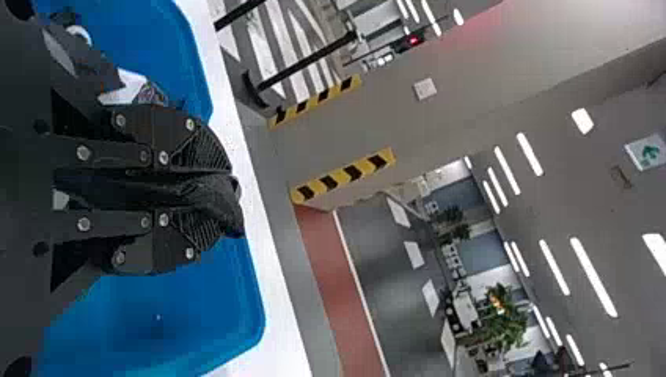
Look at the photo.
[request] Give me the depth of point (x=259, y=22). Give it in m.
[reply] 3.521
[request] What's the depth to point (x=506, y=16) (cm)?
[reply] 218.8
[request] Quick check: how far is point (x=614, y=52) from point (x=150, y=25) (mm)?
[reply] 2456
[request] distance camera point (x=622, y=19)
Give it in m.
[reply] 1.944
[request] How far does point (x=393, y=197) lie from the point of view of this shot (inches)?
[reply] 303.6
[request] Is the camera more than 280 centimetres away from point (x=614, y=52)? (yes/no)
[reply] no
